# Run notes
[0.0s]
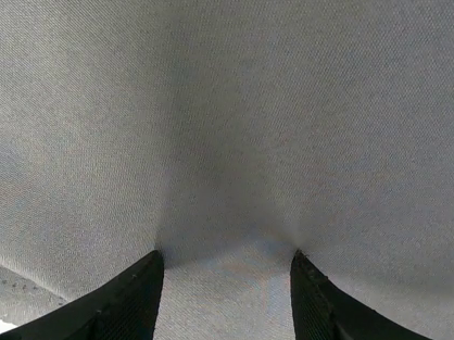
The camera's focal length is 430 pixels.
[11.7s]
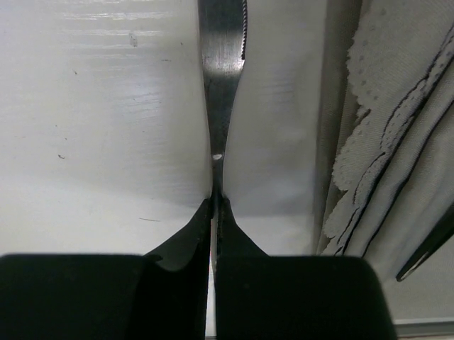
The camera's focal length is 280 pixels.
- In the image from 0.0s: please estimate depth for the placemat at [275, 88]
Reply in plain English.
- Depth: 11.0 cm.
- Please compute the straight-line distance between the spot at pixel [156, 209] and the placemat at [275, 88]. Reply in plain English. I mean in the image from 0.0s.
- Somewhere around 5.4 cm.
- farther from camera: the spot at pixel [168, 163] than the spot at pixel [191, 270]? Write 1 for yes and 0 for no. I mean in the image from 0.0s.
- 0
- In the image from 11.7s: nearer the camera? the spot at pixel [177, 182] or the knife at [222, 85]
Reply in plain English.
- Pretty sure it's the knife at [222, 85].
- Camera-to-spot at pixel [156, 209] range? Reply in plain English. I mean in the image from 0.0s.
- Around 13.4 cm.
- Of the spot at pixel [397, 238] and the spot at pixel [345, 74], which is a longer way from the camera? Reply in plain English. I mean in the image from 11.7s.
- That's the spot at pixel [397, 238].
